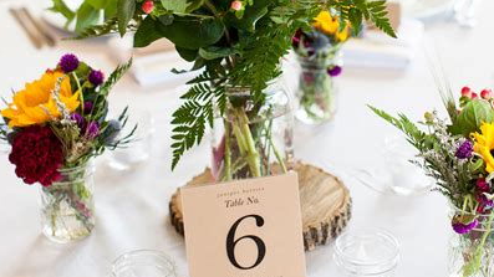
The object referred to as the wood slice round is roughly 0.19 m long.
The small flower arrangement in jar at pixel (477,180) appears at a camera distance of 1.45 m.
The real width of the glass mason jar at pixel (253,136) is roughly 0.09 m.
